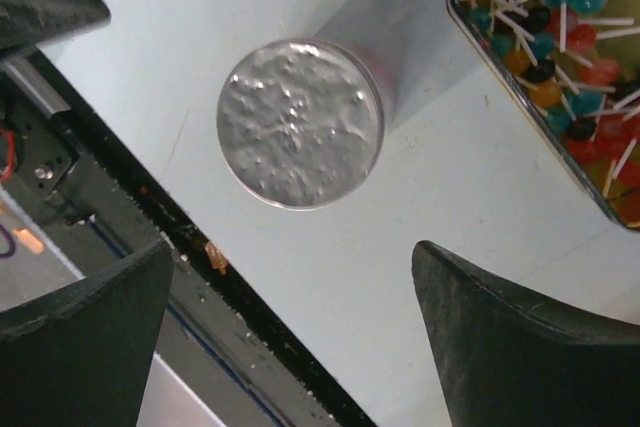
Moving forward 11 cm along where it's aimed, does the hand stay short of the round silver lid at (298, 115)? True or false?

False

